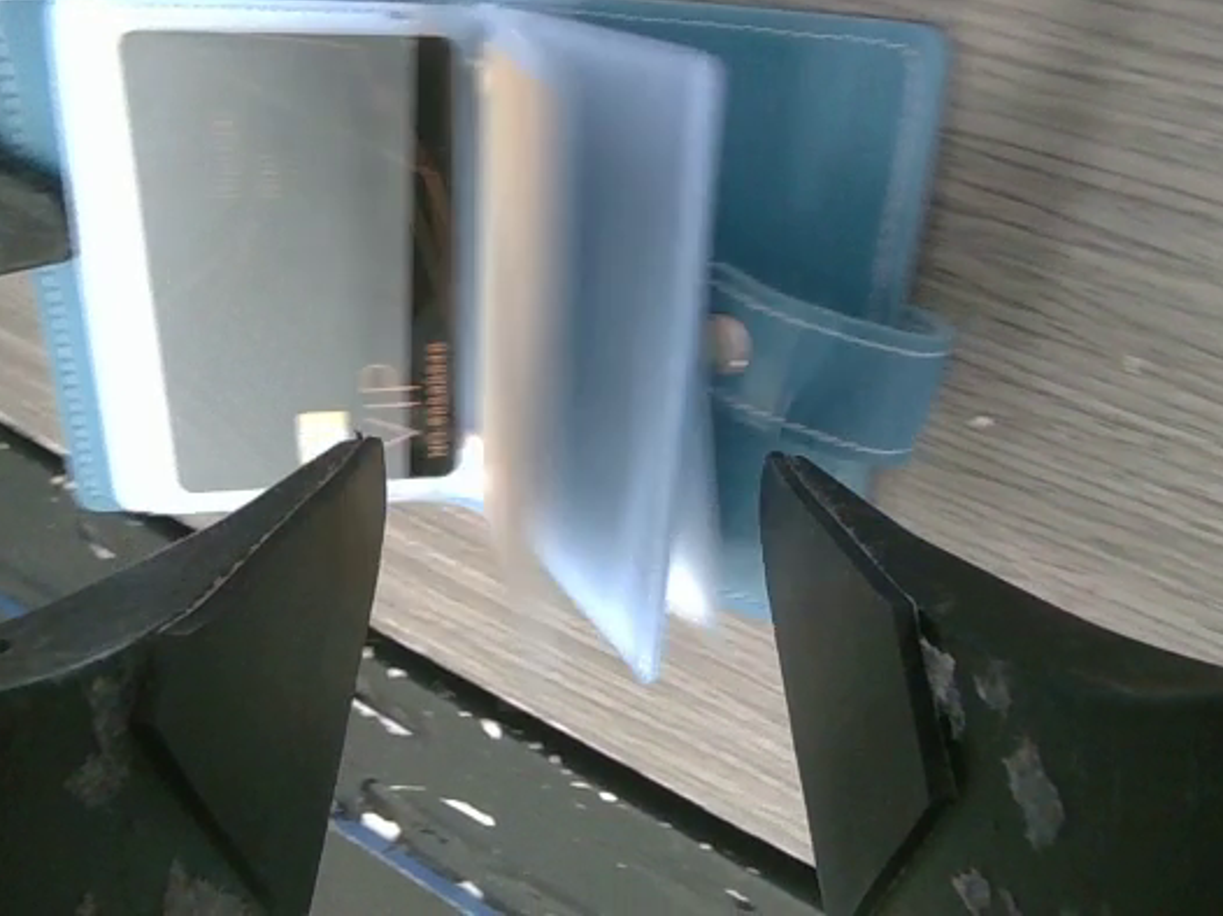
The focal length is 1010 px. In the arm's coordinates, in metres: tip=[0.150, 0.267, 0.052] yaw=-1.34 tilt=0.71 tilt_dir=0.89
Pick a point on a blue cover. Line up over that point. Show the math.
Blue cover: pixel (833, 77)
Where the gripper would land: (576, 463)
Gap right in the picture ≈ 0.027 m
Gap up in the picture ≈ 0.056 m
Picture right, in the arm's axes = (cos(yaw), sin(yaw)) = (cos(-1.34), sin(-1.34)) = (0.229, -0.973)
Picture up, in the arm's axes = (-sin(yaw), cos(yaw)) = (0.973, 0.229)
Move = gap right × picture right + gap up × picture up = 0.027 × (0.229, -0.973) + 0.056 × (0.973, 0.229) = (0.061, -0.013) m
New position = tip + move = (0.150, 0.267) + (0.061, -0.013) = (0.211, 0.254) m
Length of the move = √(0.061² + (-0.013)²) = 0.062 m
Lined up before the move (within 0.02 m)? 0.062 ≥ 0.02, so no
